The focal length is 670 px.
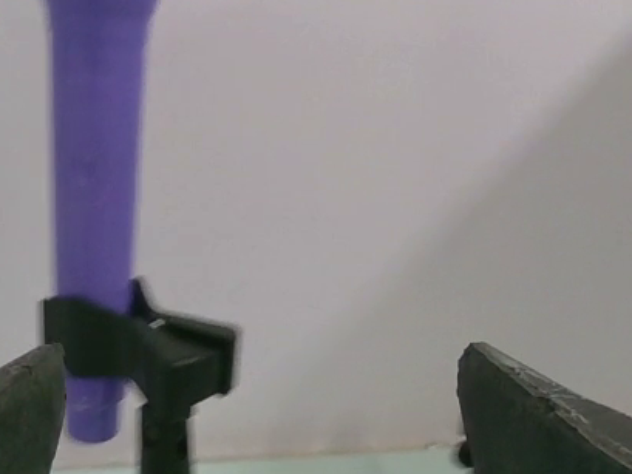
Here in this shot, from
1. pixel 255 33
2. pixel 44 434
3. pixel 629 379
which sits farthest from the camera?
pixel 629 379

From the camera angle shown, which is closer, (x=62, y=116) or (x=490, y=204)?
(x=62, y=116)

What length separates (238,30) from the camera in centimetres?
58.5

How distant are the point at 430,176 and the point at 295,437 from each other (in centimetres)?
31.6

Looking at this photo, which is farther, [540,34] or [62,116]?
[540,34]

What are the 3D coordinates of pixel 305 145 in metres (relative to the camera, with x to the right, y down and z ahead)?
(-0.012, -0.085, 0.632)

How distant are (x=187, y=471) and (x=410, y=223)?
45.6 centimetres

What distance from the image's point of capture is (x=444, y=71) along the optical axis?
25.50 inches

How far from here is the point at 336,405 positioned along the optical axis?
72.7cm

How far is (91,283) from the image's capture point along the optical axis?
10.18 inches

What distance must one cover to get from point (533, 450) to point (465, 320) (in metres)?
0.645

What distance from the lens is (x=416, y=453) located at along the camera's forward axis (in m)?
0.732

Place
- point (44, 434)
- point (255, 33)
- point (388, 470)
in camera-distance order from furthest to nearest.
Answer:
point (388, 470), point (255, 33), point (44, 434)

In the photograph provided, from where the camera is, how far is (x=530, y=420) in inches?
4.33

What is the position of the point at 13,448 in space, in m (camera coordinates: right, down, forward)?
(-0.054, 0.038, 0.112)

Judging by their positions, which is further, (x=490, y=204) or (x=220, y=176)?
(x=490, y=204)

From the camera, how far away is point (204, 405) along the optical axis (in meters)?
0.685

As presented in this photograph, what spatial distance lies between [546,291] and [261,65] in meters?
0.403

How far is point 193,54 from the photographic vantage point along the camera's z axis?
1.906 feet

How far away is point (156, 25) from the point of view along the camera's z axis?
0.565 metres

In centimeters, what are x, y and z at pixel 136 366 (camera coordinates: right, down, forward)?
(-6.9, 5.0, 24.8)

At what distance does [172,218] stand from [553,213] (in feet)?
1.320

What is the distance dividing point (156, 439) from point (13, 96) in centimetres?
40.2
